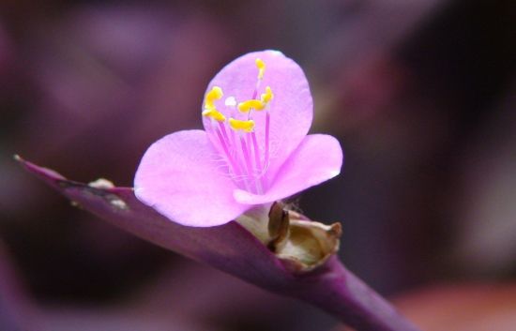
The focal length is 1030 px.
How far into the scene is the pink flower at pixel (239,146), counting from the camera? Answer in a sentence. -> The distance between the lens and the pink flower at pixel (239,146) is 11.2 cm.
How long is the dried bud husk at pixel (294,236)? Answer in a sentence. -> At its longest, the dried bud husk at pixel (294,236) measures roughly 1.0 cm.
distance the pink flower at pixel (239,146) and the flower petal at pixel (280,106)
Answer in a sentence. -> Between the pink flower at pixel (239,146) and the flower petal at pixel (280,106), the distance is 0.8 cm.
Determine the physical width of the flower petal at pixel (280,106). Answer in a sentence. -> Measured across, the flower petal at pixel (280,106) comes to 1.2 cm.
